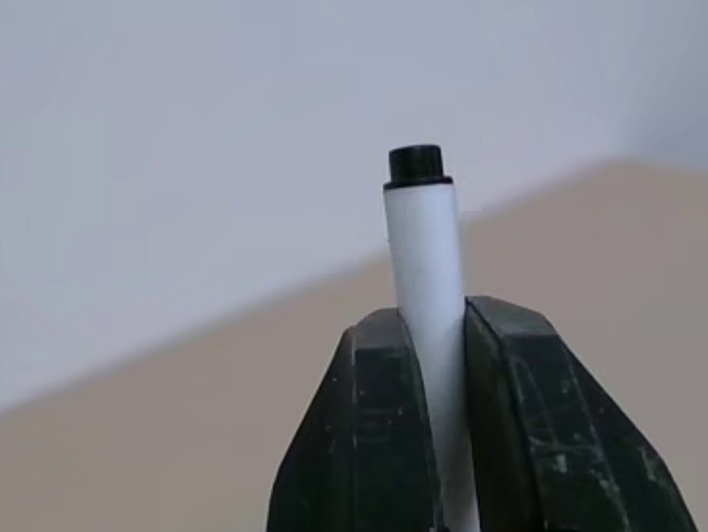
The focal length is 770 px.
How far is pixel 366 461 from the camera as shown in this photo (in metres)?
0.065

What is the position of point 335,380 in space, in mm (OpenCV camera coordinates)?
(-2, 12, 78)

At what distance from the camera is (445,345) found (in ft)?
0.303

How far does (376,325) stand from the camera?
89mm

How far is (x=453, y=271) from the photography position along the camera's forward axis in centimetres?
9.3

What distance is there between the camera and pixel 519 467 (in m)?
0.066

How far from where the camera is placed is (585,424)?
0.228 ft

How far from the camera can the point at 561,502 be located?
0.063 m

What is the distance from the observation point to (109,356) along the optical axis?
0.546 meters

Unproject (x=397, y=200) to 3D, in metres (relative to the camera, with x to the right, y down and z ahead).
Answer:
(0.005, -0.008, 0.093)

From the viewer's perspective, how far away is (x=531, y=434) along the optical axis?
0.224ft
